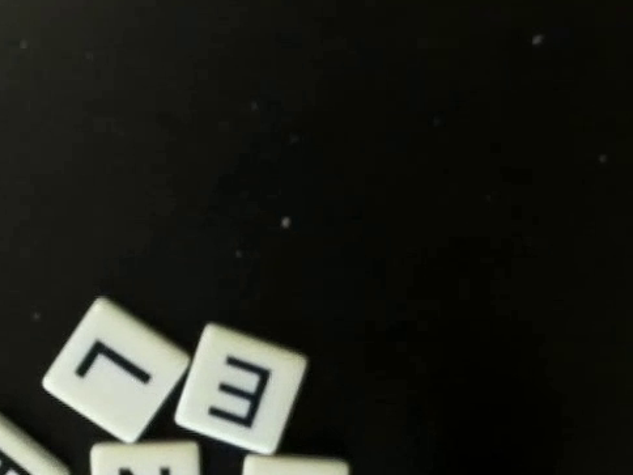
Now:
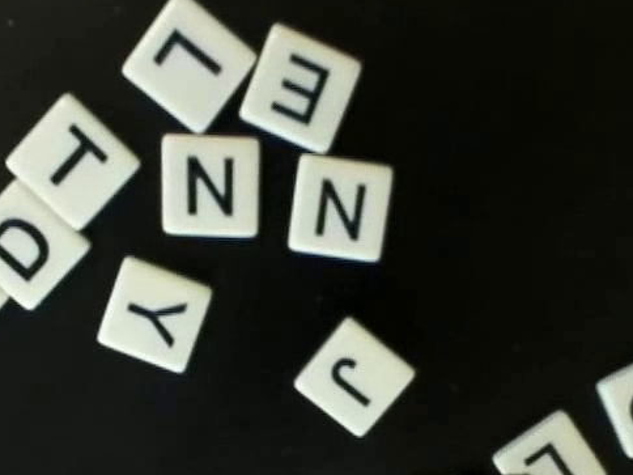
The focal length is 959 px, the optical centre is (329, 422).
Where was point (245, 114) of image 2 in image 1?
[180, 420]
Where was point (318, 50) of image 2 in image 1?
[257, 350]
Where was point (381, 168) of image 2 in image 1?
[334, 466]
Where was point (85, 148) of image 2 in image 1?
[6, 467]
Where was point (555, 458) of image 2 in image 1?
out of view
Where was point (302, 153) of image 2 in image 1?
[247, 455]
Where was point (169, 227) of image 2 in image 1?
out of view
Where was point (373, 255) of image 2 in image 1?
out of view
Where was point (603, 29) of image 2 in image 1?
[576, 306]
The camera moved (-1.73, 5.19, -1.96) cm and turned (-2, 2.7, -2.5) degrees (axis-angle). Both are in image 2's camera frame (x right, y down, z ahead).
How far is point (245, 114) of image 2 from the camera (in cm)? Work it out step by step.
Match in image 1: (180, 420)
Lens distortion: small
Corrected for the turn = (180, 420) rotated by (2, -2.7, 2.5) degrees = (134, 379)
Parallax in y = 379 - 114 = 265 px
Pixels from centre = 379 - 422 = -43 px
Depth = (focal length · move down - pixels from centre · move ahead) / parallax = (959 · 5.19 - (-43) · (-1.96)) / 265 = (4977.21 - 84.28) / 265 = 4892.93 / 265 = 18.5 cm
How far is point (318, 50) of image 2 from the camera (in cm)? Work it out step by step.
Match in image 1: (257, 350)
Lens distortion: small
Corrected for the turn = (257, 350) rotated by (2, -2.7, 2.5) degrees = (215, 312)
Parallax in y = 312 - 50 = 262 px
Pixels from centre = 312 - 422 = -110 px
Depth = (focal length · move down - pixels from centre · move ahead) / parallax = (959 · 5.19 - (-110) · (-1.96)) / 262 = (4977.21 - 215.6) / 262 = 4761.61 / 262 = 18.2 cm
